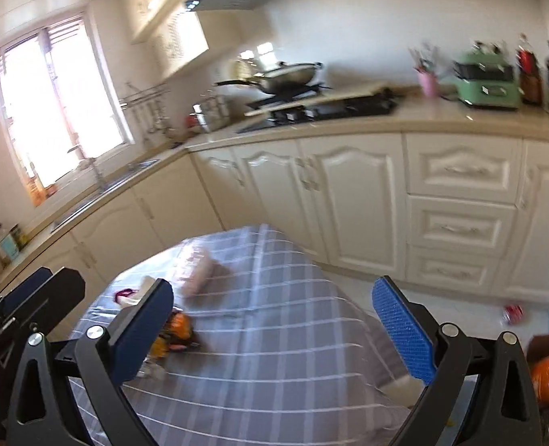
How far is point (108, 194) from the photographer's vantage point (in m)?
1.093

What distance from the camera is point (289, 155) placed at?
0.988 metres

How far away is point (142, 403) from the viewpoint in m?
0.234

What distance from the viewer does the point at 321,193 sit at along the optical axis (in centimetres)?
100.3

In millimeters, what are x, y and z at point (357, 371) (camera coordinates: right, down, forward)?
(88, 160, 220)

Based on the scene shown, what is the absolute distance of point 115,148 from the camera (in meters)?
1.624

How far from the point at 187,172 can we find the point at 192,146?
16.5 centimetres

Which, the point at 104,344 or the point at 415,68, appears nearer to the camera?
the point at 104,344

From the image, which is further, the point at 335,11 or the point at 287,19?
the point at 287,19

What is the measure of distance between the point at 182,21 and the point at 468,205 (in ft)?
6.010

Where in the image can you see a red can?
(513, 314)

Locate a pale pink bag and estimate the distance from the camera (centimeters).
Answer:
[197,273], 40.4 centimeters

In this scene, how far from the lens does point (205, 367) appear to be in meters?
0.275

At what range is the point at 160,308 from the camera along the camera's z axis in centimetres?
9.7

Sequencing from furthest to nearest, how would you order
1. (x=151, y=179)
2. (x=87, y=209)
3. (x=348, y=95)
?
1. (x=151, y=179)
2. (x=87, y=209)
3. (x=348, y=95)

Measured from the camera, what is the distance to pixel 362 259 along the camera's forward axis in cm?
107.8

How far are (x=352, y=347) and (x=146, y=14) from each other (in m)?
2.038

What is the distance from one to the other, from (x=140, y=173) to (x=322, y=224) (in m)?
1.006

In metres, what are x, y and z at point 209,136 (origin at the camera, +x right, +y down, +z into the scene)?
(-0.425, -0.566, 1.517)
